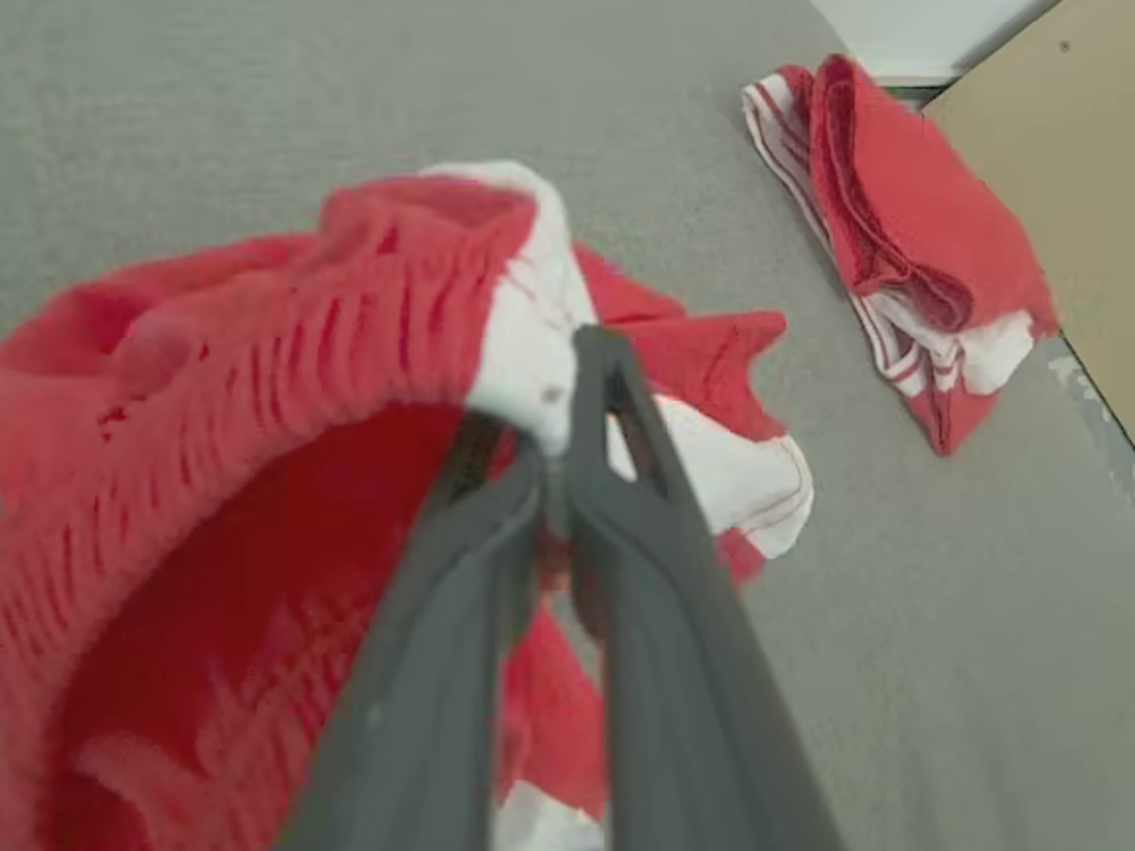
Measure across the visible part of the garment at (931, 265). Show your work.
Physical size ≈ 16.9 cm
Opposite edges: (822, 66), (999, 388)
Size in the image = √((999 - 822)² + (388 - 66)²) = 367 px
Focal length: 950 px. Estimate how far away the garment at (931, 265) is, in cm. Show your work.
Distance = focal length · physical size / size in the image = 950 · 16.9 / 367 = 43.7 cm
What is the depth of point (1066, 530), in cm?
46.7
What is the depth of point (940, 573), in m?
0.380
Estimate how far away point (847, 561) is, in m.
0.344
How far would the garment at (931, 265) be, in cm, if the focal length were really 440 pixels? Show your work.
Distance = focal length · physical size / size in the image = 440 · 16.9 / 367 = 20.3 cm
